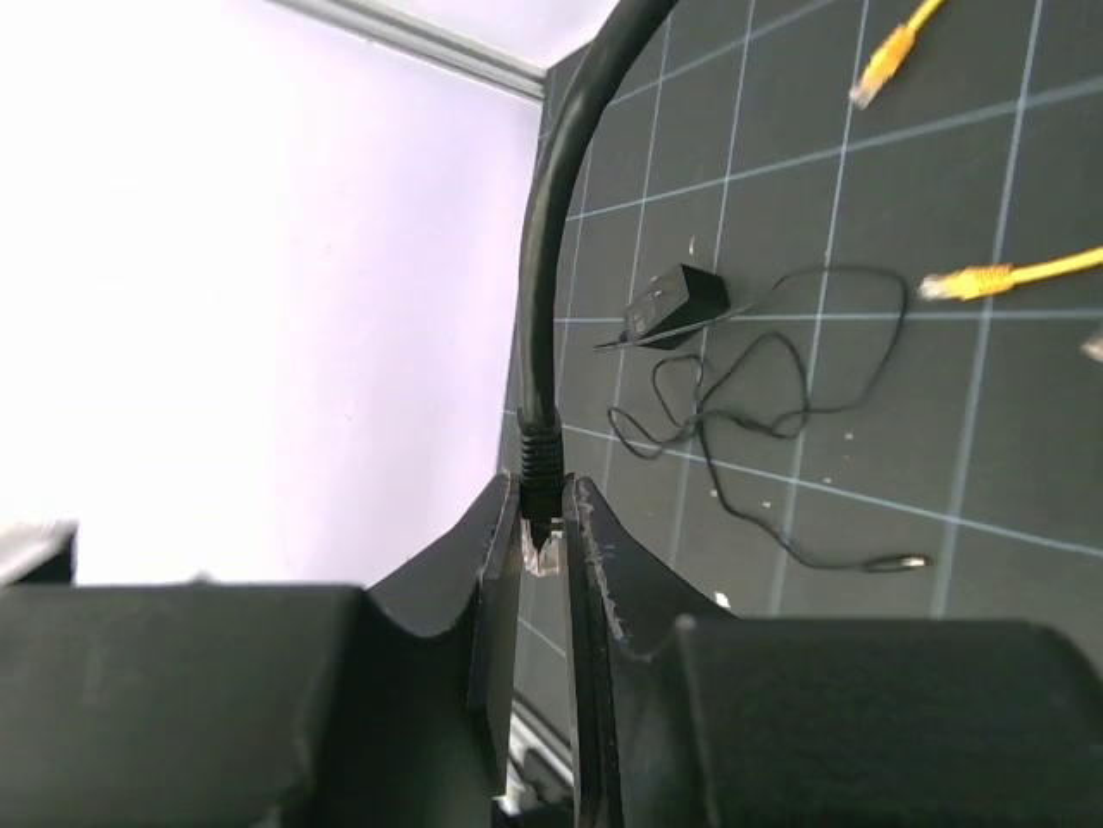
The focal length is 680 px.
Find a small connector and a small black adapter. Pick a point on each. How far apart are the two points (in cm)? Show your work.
Small connector: pixel (971, 283), depth ≈ 34.5 cm
Small black adapter: pixel (683, 297), depth ≈ 48.4 cm
Gap across the image ≈ 12.4 cm
Depth gap = 48.4 − 34.5 = 13.9 cm
Straight-line distance = √(gap across the image² + depth gap²) = √(12.4² + 13.9²) = 18.6 cm
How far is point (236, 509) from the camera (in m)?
0.71
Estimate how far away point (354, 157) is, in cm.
73.6
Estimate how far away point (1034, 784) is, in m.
0.03
